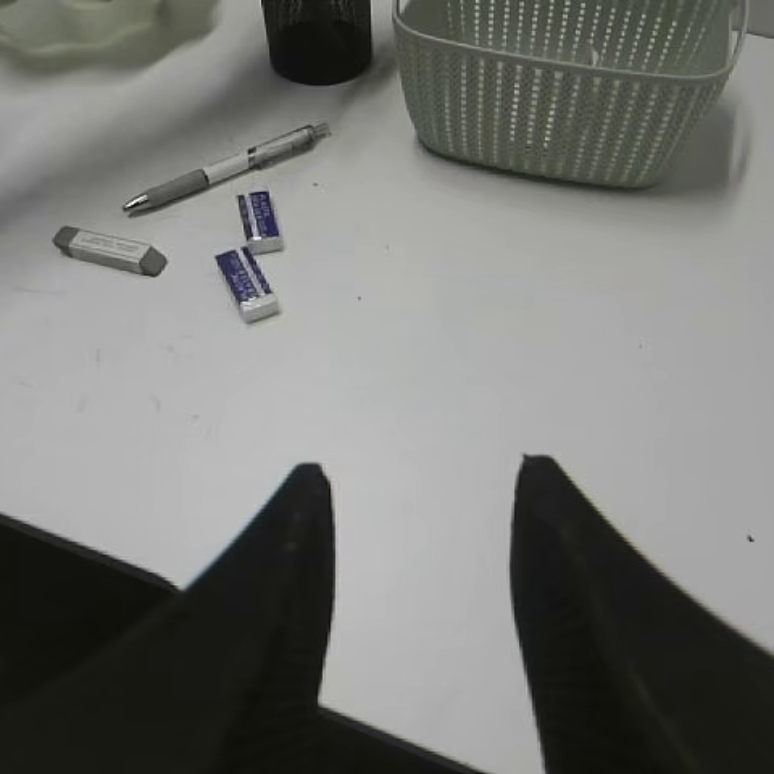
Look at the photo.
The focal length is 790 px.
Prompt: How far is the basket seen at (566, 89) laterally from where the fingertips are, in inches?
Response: 3.4 in right

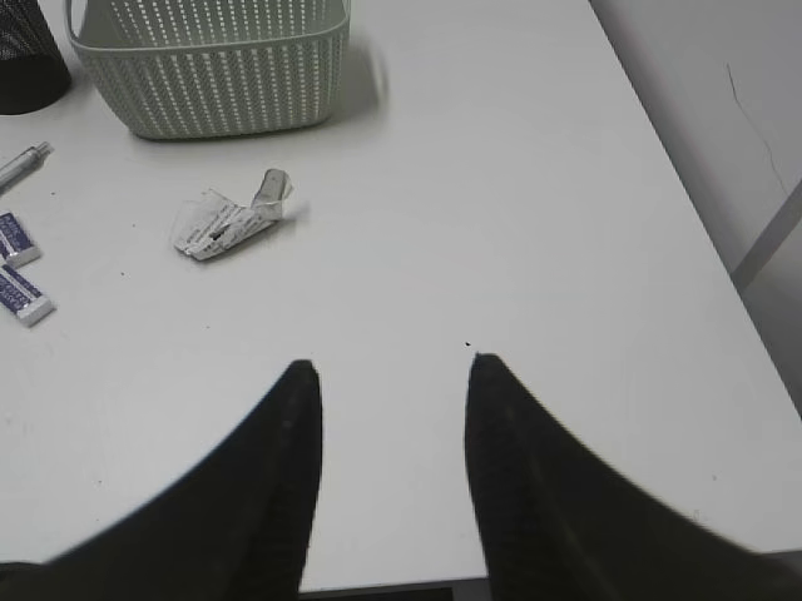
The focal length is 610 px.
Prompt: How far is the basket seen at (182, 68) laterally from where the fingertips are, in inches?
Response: 5.8 in left

